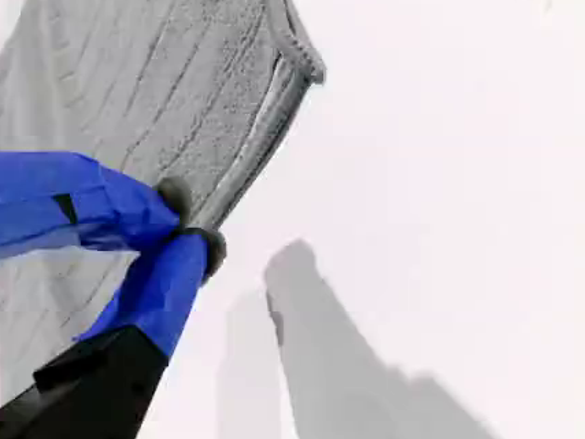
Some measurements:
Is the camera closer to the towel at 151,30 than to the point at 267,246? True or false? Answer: False
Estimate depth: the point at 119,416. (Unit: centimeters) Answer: 9 cm
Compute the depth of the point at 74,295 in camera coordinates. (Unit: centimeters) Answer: 25 cm
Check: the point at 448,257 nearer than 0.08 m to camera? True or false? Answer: False
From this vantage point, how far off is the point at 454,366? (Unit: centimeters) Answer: 11 cm
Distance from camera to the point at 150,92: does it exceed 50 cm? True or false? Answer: False
